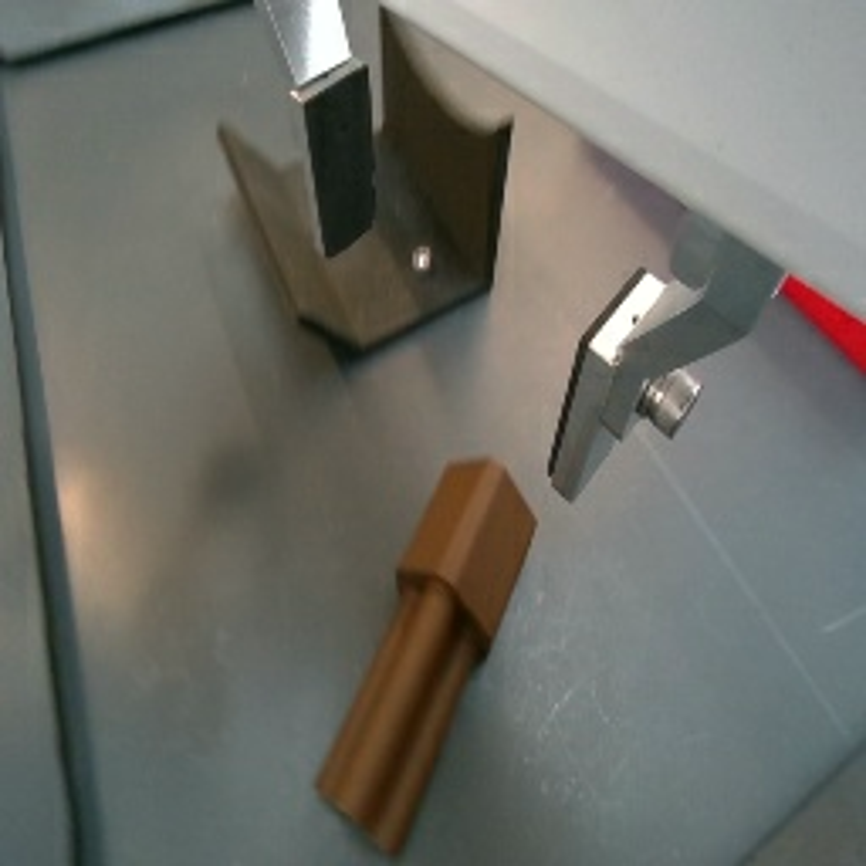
Width of the brown block at pixel (461, 566) please.
roughly 1.2 inches

Tell me the distance from the camera to the brown block at pixel (461, 566).
roughly 7.0 inches

